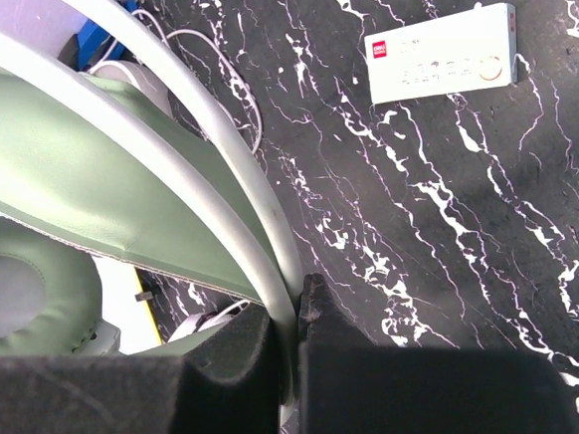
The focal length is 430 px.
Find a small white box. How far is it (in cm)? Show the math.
Pixel: (448, 55)
Endpoints: (367, 64), (514, 42)
Apparent size = √((514 − 367)² + (64 − 42)²) = 149 px
Physical size ≈ 11.3 cm
Distance = focal length × physical size / apparent size = 430 × 11.3 / 149 = 32.6 cm
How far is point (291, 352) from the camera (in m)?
0.112
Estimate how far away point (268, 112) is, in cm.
48.5
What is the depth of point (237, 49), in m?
0.480
